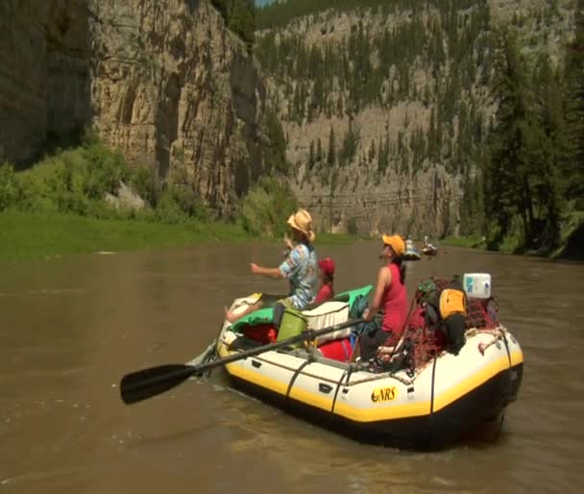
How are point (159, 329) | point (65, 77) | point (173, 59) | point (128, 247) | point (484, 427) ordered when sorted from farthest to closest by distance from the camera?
point (173, 59) > point (65, 77) > point (128, 247) > point (159, 329) > point (484, 427)

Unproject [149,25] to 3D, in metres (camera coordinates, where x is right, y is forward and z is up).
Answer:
(-7.99, 39.59, 12.40)

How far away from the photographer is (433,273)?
23234 mm

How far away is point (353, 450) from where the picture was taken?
18.3ft

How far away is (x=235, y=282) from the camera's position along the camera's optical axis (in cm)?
1786

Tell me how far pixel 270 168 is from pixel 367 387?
5814cm

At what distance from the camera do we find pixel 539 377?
7.93 metres

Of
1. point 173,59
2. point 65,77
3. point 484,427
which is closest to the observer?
point 484,427

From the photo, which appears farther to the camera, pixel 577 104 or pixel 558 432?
pixel 577 104

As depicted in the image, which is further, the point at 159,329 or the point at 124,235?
the point at 124,235

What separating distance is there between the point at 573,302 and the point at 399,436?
10605mm

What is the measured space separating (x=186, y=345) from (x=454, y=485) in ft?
17.2

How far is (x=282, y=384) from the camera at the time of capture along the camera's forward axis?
254 inches

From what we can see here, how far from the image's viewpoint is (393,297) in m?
6.50

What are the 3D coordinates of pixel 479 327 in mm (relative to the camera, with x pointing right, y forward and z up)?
(1596, 6008, -682)

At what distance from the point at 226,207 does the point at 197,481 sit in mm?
45577

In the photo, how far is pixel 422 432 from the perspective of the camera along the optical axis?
5.36m

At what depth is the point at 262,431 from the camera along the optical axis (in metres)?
6.00

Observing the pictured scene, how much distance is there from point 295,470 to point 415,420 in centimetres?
99

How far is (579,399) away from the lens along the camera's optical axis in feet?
23.0

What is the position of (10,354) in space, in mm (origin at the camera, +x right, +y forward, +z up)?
(-3402, 8531, -1292)

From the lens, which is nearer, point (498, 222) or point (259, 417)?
point (259, 417)

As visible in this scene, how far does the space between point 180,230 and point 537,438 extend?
29.9m
